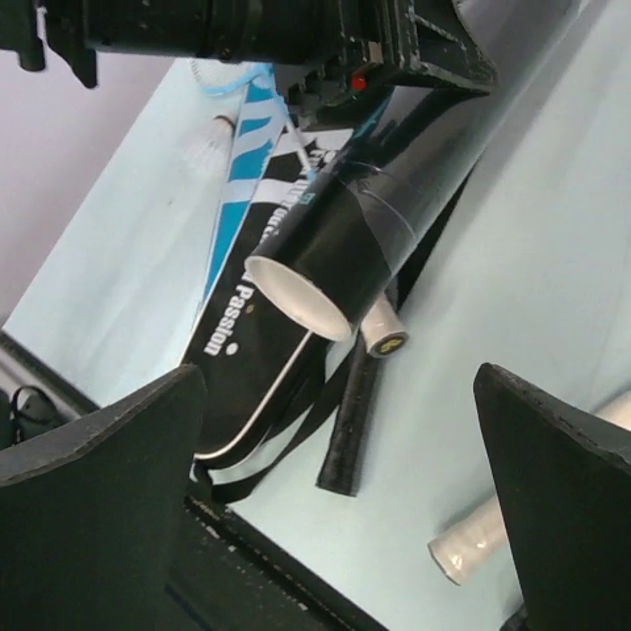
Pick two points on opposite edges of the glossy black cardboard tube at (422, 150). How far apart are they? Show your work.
True span ≈ 6.1 cm
Edges: (375, 115), (462, 180)
Span in the image = √((462 − 375)² + (180 − 115)²) = 109 px
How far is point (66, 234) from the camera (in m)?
0.692
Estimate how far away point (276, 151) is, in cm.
52.7
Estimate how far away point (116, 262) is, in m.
0.617
